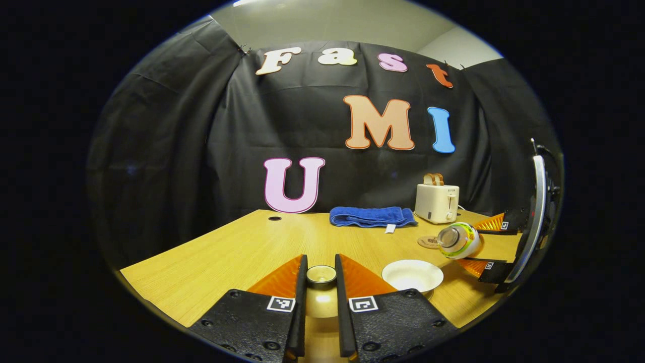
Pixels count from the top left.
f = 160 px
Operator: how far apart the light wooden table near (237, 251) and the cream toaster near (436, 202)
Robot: Around 63.2 centimetres.
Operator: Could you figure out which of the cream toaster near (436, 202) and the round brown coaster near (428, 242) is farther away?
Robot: The cream toaster.
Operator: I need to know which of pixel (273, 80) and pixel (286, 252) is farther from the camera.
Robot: Pixel (273, 80).
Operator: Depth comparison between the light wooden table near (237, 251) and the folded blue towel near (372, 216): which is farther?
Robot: The folded blue towel.
